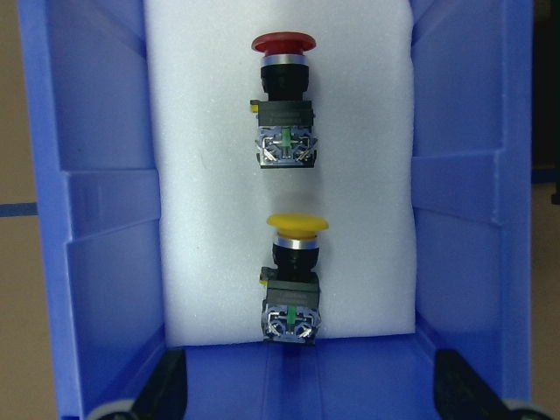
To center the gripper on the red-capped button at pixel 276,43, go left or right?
It's left for the red-capped button at pixel 276,43.
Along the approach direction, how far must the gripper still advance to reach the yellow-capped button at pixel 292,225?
About 9 centimeters.
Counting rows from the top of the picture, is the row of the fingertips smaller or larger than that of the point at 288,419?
The row number is smaller for the fingertips.
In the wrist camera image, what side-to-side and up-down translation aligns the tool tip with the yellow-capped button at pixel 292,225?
Go 1 centimeter to the left and 4 centimeters up.
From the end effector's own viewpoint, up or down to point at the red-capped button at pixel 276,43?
I'd say up.
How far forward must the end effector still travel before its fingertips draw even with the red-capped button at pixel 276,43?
About 9 centimeters, forward only.
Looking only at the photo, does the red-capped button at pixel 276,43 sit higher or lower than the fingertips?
In the photo, the red-capped button at pixel 276,43 appears higher than the fingertips.
